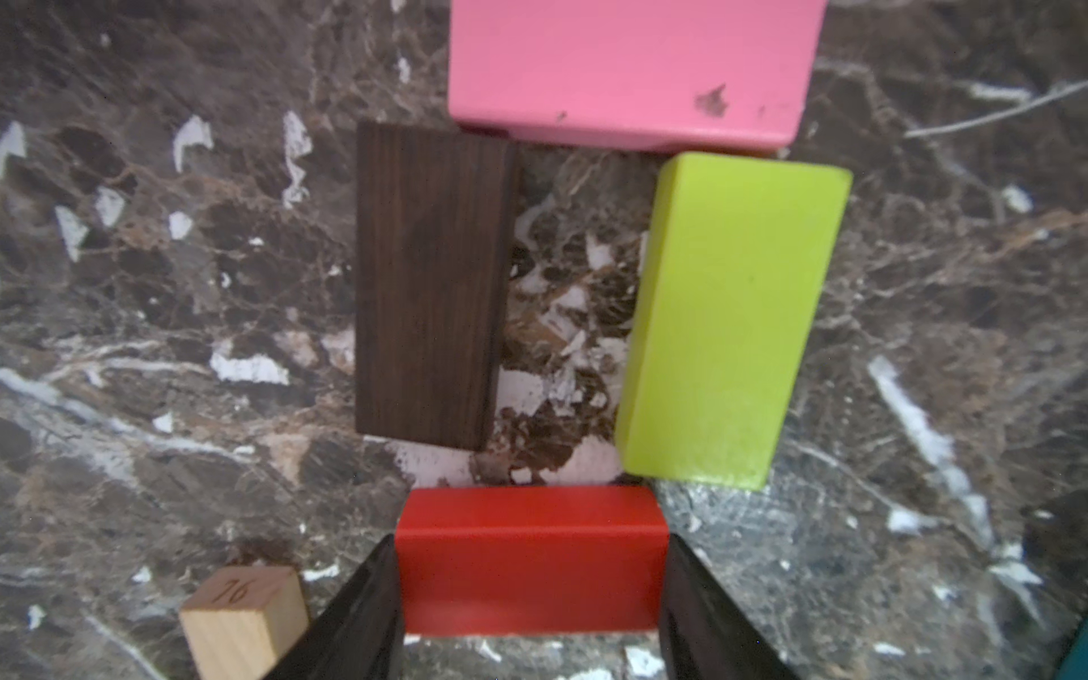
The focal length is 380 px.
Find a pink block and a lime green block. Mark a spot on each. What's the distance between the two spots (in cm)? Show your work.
Pink block: at (670, 76), depth: about 6.4 cm
Lime green block: at (746, 216), depth: about 6.8 cm
Gap across the image: about 2.5 cm
Depth gap = 6.8 - 6.4 = 0.4 cm
Straight-line distance = sqrt(gap across the image^2 + depth gap^2) = sqrt(2.5^2 + 0.4^2) = 2.5 cm
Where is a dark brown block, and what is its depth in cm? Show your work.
Position in the image: (436, 180)
Edges: (413, 440), (439, 132)
Apparent size = sqrt((439 - 413)^2 + (440 - 132)^2) = 309 px
True size: about 5.8 cm
Depth = focal length * true size / apparent size = 380 * 5.8 / 309 = 7.1 cm
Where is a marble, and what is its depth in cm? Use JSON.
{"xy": [901, 560], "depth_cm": 9.8}
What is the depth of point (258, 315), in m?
0.095
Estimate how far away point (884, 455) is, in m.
0.092
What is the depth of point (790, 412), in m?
0.091
